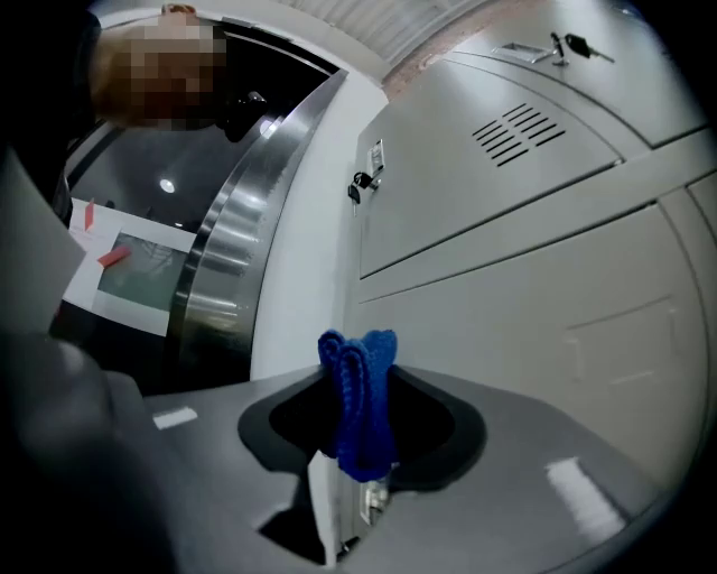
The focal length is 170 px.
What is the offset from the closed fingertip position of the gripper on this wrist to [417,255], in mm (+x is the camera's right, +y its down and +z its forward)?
(59, -79, 41)

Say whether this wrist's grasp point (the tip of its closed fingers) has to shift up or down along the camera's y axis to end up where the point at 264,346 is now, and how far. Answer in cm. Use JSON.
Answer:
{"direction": "down", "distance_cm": 5.2}

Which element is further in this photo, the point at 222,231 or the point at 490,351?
the point at 222,231

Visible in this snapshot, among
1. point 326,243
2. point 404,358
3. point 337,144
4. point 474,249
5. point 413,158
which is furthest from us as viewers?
point 337,144

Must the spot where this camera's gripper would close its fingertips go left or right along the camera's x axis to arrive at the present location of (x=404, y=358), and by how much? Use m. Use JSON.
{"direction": "right", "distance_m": 0.044}

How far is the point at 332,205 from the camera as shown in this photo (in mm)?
391

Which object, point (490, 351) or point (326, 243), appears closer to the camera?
point (490, 351)

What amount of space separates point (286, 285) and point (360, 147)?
1.236 ft

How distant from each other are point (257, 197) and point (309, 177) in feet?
0.53

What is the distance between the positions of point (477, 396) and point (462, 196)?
0.14 meters

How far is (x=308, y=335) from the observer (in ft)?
0.96

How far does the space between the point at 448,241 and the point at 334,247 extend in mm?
222

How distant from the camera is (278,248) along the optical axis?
0.30 metres

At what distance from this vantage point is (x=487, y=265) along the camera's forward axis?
96 millimetres

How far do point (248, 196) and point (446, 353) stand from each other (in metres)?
0.38

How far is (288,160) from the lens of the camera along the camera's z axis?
334 mm

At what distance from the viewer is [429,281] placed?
5.15 inches

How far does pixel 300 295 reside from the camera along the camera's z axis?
0.30 m

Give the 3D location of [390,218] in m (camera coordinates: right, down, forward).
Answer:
(0.037, -0.079, 0.193)

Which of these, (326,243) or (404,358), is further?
(326,243)

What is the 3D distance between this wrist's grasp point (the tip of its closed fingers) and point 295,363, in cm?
21.2

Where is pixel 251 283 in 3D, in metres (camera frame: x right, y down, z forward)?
(-0.171, -0.002, 0.241)

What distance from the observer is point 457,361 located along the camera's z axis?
96 mm

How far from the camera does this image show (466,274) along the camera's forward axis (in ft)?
0.35

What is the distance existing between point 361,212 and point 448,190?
0.15m

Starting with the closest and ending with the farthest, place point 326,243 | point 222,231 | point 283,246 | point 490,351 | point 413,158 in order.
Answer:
point 490,351
point 413,158
point 222,231
point 283,246
point 326,243

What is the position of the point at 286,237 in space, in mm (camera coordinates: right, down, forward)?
(-145, -93, 312)
